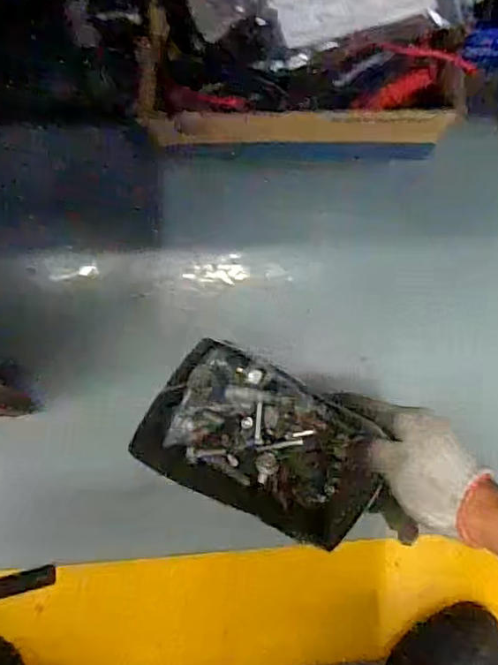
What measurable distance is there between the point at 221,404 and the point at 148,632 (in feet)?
0.931

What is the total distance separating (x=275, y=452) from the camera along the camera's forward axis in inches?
22.03

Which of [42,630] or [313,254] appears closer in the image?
[42,630]

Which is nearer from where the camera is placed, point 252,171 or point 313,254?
point 252,171

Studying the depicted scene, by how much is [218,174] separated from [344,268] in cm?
20.2

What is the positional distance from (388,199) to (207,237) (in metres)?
0.224

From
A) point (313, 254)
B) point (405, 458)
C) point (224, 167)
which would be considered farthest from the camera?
point (313, 254)

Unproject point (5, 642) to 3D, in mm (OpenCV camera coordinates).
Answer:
(-245, 314, 600)

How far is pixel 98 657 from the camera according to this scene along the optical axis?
612mm

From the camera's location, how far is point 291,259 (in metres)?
0.706

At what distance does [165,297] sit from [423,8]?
15.91 inches

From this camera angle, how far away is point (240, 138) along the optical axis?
1.992 feet

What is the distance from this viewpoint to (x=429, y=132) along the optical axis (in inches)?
24.29

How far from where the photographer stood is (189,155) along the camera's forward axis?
23.58 inches

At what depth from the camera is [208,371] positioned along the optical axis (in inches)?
20.74

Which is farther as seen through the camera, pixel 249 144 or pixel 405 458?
pixel 249 144

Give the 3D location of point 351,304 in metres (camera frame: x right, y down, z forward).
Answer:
(0.137, -0.038, 0.733)

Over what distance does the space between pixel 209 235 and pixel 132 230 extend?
9.3 centimetres

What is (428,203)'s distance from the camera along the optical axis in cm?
67.1

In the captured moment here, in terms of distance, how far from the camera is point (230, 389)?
0.535 m

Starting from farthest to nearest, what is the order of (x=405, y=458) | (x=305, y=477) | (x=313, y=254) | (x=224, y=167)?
(x=313, y=254) → (x=224, y=167) → (x=305, y=477) → (x=405, y=458)

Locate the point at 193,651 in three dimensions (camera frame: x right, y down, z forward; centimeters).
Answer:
(-5.8, 34.5, 62.0)

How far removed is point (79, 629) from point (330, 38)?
24.65 inches
